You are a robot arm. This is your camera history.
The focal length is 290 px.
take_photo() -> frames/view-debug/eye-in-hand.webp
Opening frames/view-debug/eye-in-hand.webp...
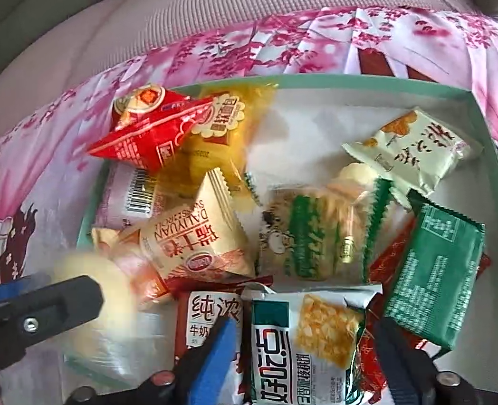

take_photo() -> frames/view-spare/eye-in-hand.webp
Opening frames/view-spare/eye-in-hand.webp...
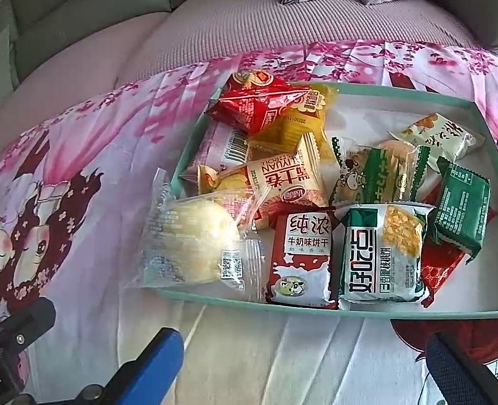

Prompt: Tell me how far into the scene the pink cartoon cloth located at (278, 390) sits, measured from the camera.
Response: about 16.4 cm

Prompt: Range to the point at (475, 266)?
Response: about 17.3 cm

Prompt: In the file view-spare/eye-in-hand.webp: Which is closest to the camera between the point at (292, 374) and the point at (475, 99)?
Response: the point at (292, 374)

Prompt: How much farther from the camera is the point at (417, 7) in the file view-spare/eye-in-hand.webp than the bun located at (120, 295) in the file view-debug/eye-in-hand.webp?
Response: 29.8 cm

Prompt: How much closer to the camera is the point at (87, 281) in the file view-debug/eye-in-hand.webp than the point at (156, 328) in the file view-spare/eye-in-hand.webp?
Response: 10.3 cm

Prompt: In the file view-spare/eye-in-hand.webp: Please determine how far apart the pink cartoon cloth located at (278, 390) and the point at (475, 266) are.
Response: about 17.8 cm

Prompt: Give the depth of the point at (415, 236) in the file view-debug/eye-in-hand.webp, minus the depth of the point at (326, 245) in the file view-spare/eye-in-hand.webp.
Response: -6.3 cm

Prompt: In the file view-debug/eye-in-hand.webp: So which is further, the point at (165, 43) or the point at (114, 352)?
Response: the point at (165, 43)

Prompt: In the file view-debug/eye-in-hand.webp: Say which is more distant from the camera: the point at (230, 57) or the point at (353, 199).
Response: the point at (230, 57)

